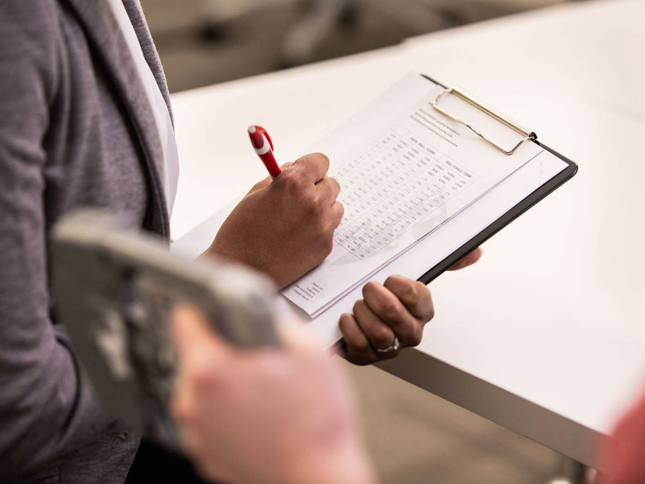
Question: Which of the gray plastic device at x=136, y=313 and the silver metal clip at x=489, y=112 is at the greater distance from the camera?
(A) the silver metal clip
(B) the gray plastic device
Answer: (A) the silver metal clip

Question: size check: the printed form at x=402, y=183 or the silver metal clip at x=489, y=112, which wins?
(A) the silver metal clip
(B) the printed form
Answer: (B) the printed form

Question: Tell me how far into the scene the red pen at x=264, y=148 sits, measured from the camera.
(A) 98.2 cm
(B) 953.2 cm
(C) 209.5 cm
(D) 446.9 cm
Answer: (A) 98.2 cm

